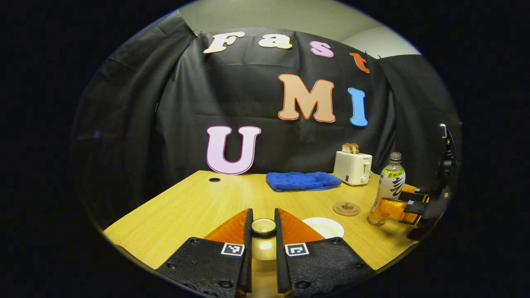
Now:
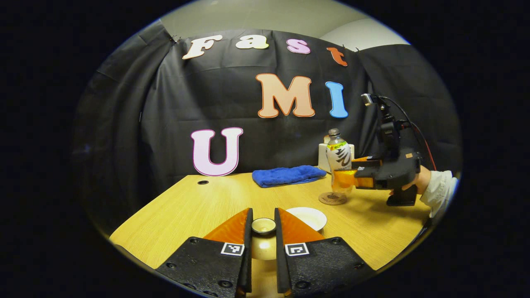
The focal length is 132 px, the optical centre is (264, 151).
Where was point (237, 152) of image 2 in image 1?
[252, 151]
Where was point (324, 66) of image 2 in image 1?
[346, 72]
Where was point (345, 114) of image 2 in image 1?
[365, 123]
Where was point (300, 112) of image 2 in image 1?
[321, 117]
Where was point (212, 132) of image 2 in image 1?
[228, 129]
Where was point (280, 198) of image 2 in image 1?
[294, 204]
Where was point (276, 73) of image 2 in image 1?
[299, 75]
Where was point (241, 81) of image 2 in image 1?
[263, 80]
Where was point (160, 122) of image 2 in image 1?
[176, 115]
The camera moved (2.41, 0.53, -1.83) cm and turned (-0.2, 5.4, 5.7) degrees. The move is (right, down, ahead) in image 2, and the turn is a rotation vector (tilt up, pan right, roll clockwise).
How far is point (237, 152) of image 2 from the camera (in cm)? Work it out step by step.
Match in image 1: (252, 151)
Lens distortion: small
Without the rotation = (252, 151) rotated by (0.2, -5.4, -5.7) degrees = (239, 152)
Shift in x = 239 - 237 = 2 px, too small to triangulate
Depth ≈ 76.9 cm
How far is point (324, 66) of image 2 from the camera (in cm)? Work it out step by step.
Match in image 1: (346, 72)
Lens distortion: too large to triangulate
Depth ≈ 75.3 cm
